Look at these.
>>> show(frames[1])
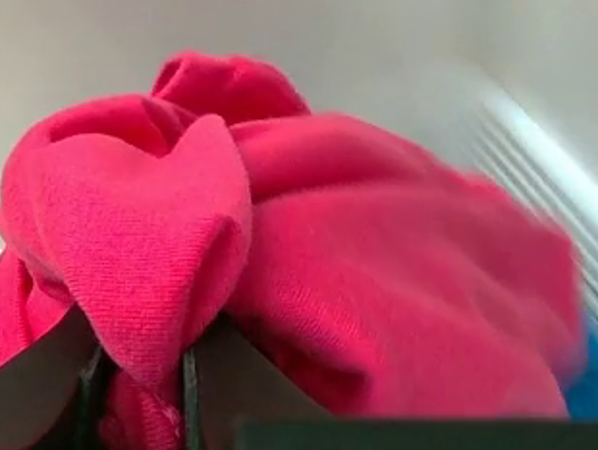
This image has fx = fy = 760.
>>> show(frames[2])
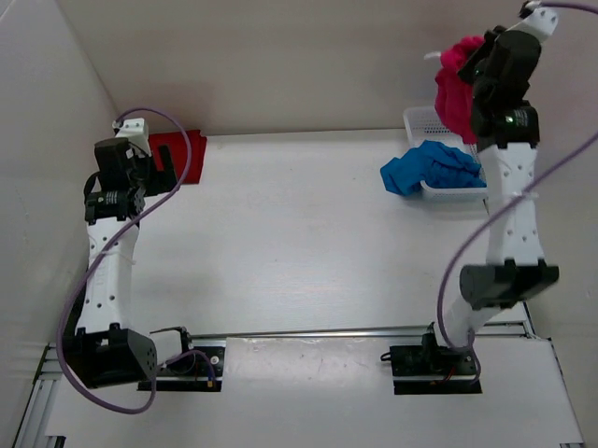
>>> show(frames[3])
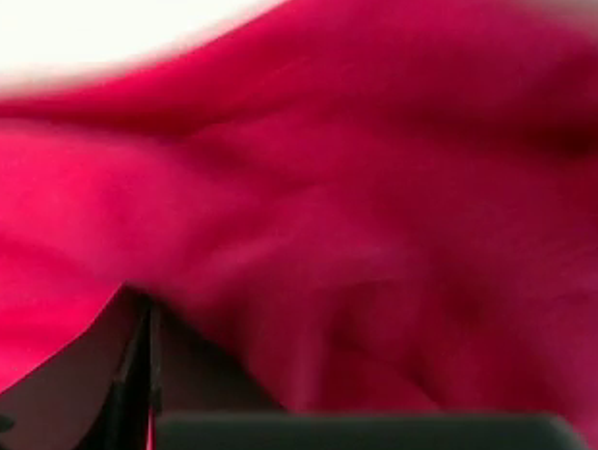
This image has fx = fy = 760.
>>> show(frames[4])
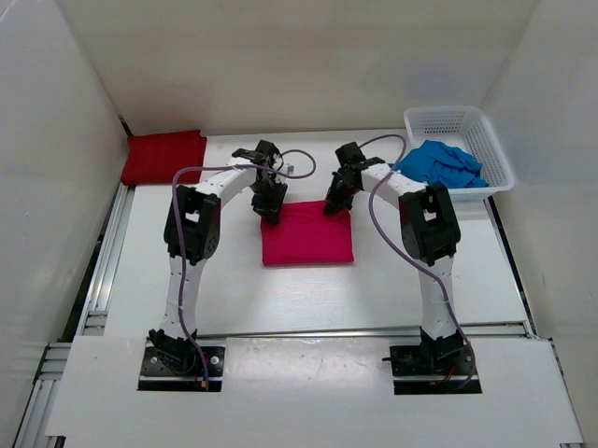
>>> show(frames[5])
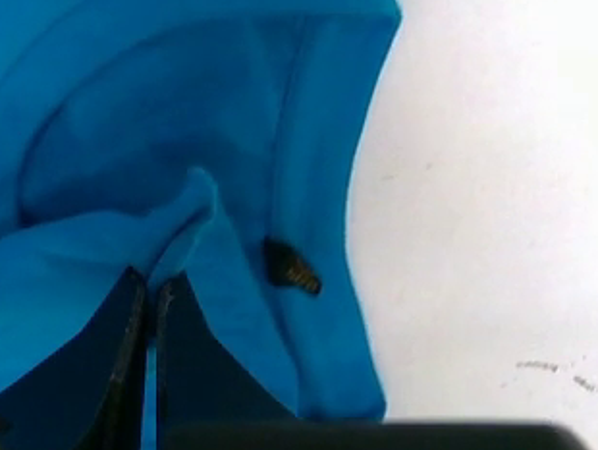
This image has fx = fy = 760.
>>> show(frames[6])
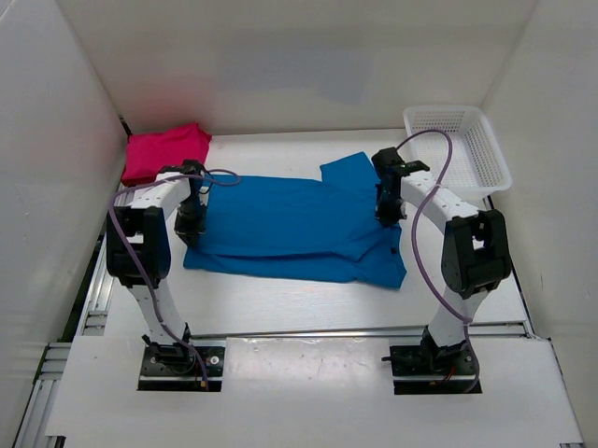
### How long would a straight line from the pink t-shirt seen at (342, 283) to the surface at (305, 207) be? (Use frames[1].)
0.015 metres

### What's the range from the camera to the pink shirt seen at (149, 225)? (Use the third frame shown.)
0.130 metres

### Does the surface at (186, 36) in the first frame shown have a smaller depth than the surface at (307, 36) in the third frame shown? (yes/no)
no

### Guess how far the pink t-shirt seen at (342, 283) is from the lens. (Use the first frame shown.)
0.119 metres

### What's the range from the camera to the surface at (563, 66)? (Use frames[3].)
0.103 metres

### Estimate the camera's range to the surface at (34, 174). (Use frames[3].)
0.135 metres

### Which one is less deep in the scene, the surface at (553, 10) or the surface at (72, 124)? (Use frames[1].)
the surface at (72, 124)

